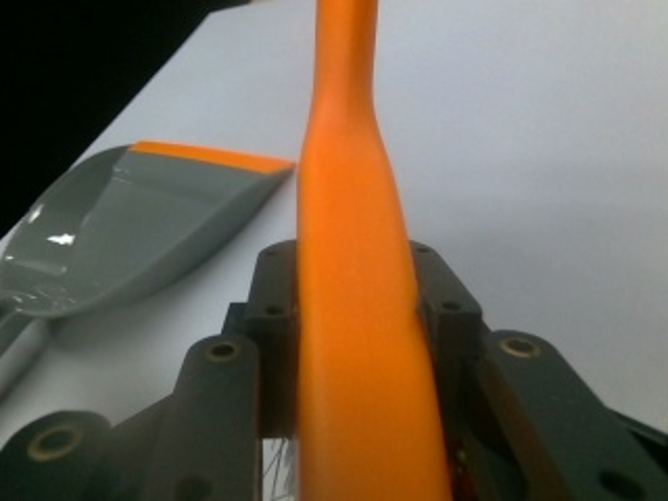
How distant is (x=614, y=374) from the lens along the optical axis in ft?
0.45

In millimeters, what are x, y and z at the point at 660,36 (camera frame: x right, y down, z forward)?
(140, -92, 205)

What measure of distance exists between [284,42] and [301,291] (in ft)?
1.08

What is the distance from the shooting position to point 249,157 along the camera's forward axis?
28.0 cm

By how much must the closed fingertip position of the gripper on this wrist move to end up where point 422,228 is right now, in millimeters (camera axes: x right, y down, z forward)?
(37, -16, 84)

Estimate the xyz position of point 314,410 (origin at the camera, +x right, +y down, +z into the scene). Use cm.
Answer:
(-0.3, 2.4, 6.8)

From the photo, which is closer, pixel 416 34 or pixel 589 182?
pixel 589 182

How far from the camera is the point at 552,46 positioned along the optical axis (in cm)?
22.9

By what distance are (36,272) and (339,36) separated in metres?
0.27

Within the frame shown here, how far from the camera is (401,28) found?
11.73 inches

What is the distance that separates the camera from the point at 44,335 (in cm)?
26.2

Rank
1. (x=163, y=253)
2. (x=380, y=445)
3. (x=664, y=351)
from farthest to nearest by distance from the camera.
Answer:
(x=163, y=253) → (x=664, y=351) → (x=380, y=445)

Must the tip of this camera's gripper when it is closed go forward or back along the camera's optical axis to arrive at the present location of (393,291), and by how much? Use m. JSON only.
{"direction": "back", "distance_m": 0.032}

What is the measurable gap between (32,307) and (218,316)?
10.4 cm

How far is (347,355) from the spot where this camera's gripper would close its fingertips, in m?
0.04

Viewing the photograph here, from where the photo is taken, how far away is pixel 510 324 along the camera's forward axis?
0.515ft

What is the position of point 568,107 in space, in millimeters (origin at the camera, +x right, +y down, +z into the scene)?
(101, -62, 202)

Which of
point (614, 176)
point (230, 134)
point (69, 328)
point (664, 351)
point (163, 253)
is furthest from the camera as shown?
point (230, 134)

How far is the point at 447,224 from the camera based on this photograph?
0.630 ft

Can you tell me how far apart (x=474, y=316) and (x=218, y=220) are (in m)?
0.17

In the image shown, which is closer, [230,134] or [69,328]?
[69,328]

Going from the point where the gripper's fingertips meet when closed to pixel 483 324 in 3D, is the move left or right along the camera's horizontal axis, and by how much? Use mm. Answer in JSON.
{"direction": "right", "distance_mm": 24}

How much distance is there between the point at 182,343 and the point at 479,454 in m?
0.17

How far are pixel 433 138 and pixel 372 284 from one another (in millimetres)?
163

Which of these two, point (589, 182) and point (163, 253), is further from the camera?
point (163, 253)

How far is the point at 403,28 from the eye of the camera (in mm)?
297

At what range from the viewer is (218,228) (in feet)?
0.76
